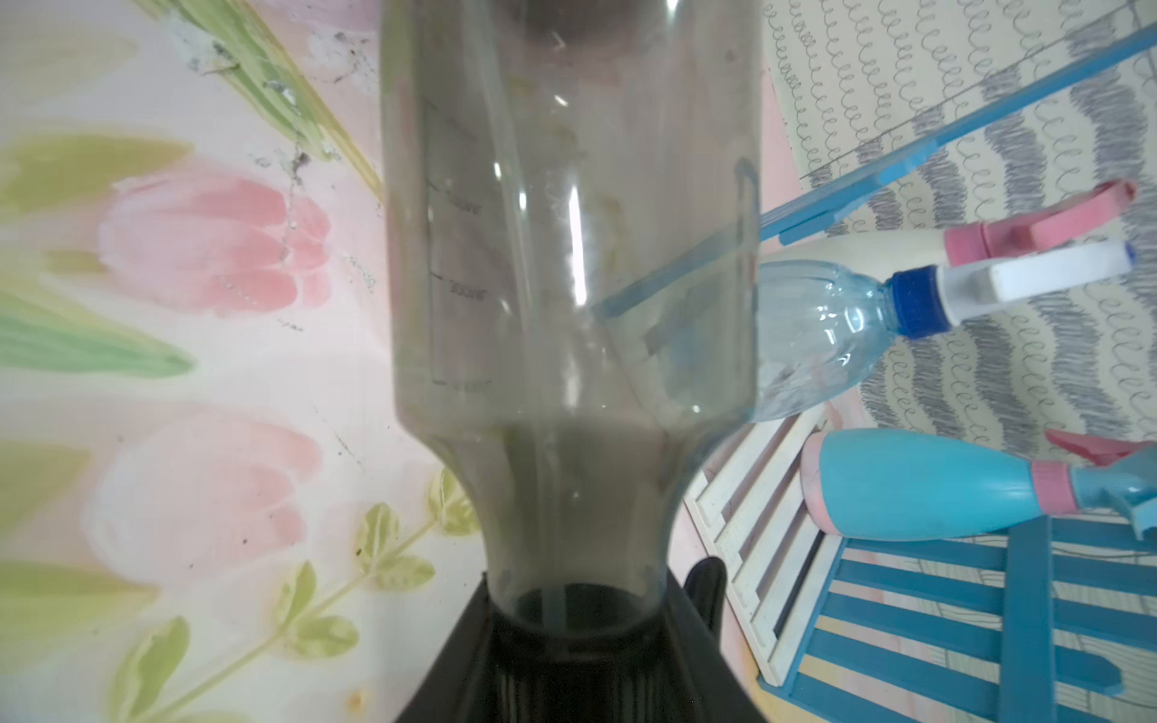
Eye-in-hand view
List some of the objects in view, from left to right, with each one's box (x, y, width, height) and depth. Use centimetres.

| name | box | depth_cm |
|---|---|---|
| clear blue spray bottle | [753, 240, 382, 181] | 20.4 |
| white pink spray bottle | [760, 179, 377, 100] | 26.2 |
| turquoise spray bottle | [801, 429, 356, 112] | 31.0 |

